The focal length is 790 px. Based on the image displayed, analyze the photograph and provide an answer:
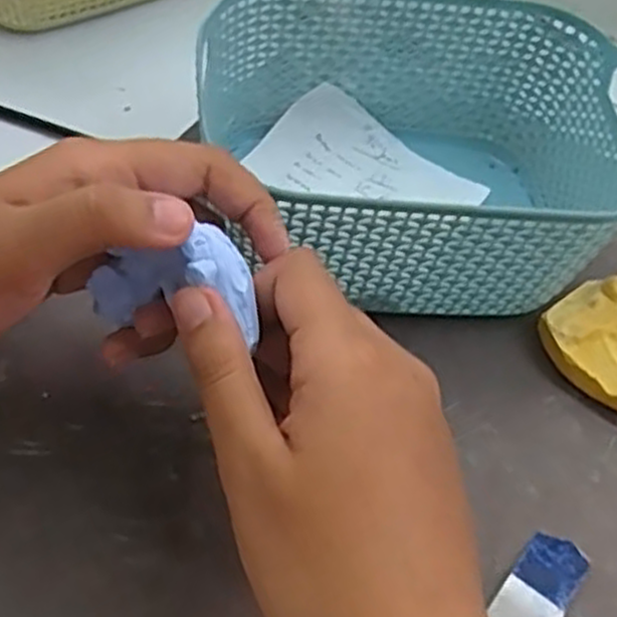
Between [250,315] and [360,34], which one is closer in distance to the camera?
[250,315]

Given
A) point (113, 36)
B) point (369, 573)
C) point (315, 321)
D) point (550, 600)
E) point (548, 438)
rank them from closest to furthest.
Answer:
point (369, 573)
point (315, 321)
point (550, 600)
point (548, 438)
point (113, 36)

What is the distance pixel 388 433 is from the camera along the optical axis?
0.20 m

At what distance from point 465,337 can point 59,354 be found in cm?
16.6

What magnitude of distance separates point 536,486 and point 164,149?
0.613ft

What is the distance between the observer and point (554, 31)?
336 mm

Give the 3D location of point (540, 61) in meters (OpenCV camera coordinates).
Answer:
(0.102, -0.109, 0.350)

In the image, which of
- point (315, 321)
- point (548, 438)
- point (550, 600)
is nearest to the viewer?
point (315, 321)

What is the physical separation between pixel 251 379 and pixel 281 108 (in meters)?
0.19

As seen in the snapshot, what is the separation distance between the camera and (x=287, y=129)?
370 millimetres

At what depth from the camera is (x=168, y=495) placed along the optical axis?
0.938 ft

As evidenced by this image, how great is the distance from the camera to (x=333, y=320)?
216 millimetres

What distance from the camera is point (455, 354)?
13.02 inches

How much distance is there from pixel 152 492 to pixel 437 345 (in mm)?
129

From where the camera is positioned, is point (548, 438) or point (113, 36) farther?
point (113, 36)

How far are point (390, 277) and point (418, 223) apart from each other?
0.117 feet

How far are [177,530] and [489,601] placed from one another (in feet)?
0.36

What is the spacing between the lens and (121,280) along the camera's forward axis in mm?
254

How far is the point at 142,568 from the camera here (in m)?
0.27

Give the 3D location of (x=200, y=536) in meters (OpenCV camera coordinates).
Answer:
(-0.038, 0.079, 0.279)

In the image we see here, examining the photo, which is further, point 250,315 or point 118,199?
point 250,315

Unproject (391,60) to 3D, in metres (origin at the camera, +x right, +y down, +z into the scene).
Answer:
(0.037, -0.111, 0.352)

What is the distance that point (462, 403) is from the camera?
1.048ft
